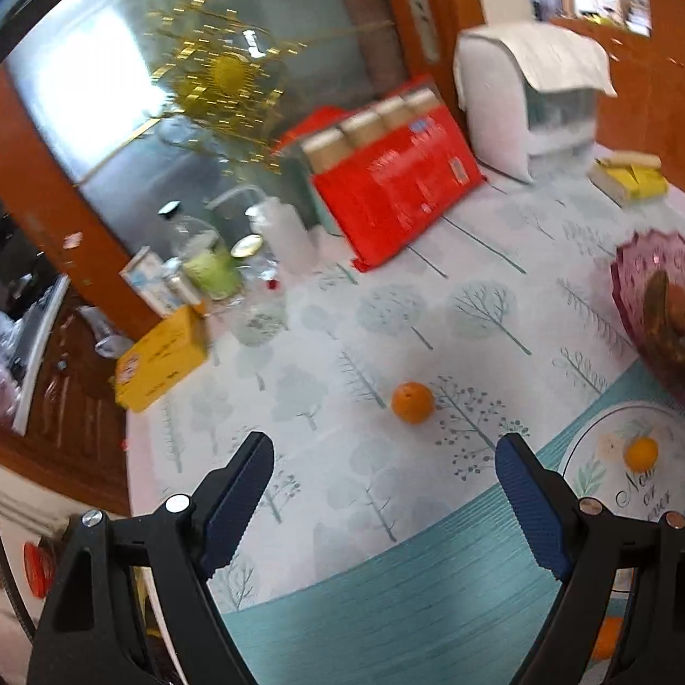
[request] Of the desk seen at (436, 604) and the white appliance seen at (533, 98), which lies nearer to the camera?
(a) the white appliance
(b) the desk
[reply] b
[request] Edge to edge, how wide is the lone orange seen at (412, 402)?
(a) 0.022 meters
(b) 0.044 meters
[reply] b
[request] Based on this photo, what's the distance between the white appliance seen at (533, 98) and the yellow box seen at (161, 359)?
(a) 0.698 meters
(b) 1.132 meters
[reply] a
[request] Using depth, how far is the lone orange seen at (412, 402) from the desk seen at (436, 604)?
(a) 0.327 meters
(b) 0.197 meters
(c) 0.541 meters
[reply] b
